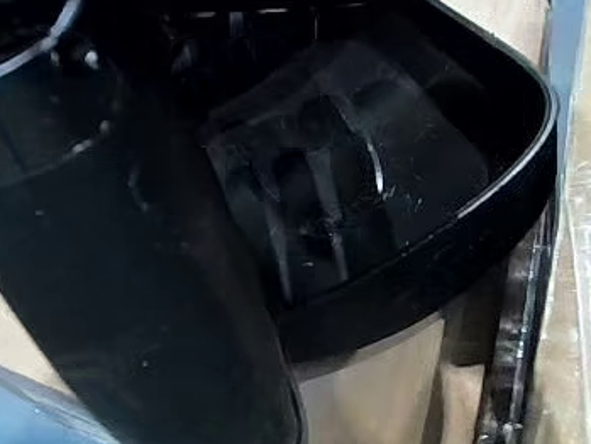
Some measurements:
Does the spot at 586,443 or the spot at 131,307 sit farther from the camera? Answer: The spot at 586,443 is the more distant one.
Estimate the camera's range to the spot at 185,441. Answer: Close to 72 mm.
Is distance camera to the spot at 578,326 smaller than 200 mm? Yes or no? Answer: Yes.
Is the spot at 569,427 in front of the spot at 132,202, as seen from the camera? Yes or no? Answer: No.
